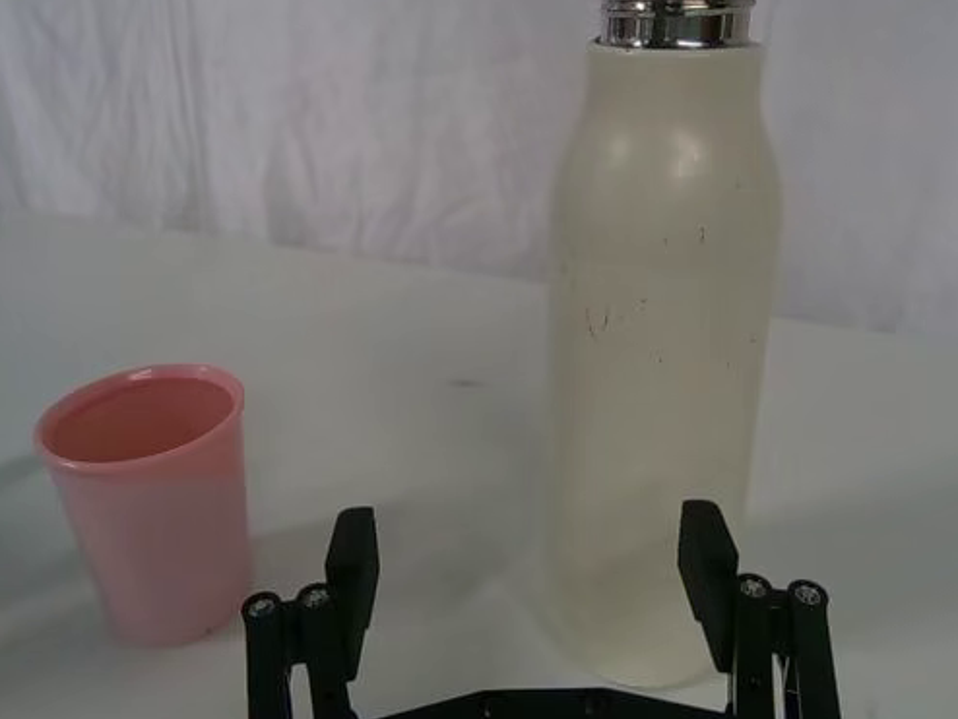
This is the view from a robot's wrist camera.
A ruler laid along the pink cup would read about 10 cm.
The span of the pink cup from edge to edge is 6 cm.
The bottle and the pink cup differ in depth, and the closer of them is the bottle.
